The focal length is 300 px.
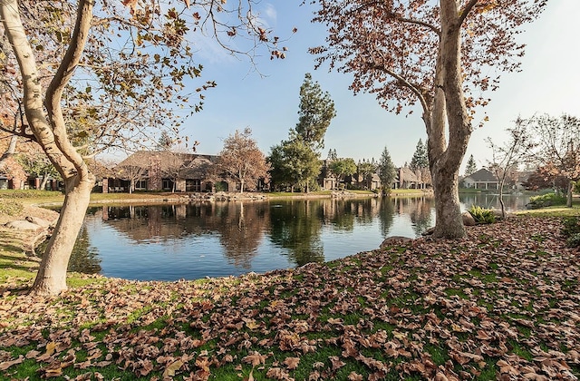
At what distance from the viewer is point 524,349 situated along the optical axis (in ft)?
11.6

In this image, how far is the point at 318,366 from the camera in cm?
338

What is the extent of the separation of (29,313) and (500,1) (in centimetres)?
1553

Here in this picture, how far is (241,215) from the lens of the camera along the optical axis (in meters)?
27.9

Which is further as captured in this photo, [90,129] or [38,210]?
[38,210]

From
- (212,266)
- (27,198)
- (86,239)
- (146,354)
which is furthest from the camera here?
(27,198)

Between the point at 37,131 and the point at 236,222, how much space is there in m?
18.5

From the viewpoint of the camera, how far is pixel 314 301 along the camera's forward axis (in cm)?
517

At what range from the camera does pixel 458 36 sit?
28.8 ft

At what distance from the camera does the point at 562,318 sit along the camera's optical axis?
4172mm

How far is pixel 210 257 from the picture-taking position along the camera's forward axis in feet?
43.4

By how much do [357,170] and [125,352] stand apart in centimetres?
7652

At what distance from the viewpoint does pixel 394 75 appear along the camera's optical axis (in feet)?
39.4

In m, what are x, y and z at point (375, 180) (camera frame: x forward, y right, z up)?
(78.88, 22.87, 2.78)

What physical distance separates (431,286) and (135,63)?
7.29 metres

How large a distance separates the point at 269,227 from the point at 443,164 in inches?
551

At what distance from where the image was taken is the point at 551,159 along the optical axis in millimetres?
23219

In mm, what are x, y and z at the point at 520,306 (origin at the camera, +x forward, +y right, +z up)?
(4605, 3596, -1801)

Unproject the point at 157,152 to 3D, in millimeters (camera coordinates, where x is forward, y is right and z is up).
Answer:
(7715, -3467, 982)

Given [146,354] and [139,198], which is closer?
[146,354]

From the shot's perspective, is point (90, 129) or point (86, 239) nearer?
point (90, 129)

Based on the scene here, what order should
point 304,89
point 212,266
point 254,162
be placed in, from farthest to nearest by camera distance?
point 304,89 → point 254,162 → point 212,266

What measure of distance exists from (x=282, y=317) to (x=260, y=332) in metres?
0.49
